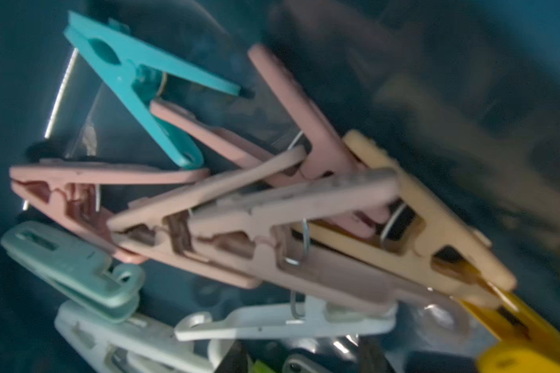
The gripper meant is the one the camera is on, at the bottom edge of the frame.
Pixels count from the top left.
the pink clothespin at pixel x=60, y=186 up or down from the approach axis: Up.
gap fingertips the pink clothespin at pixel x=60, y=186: 9.9 cm.
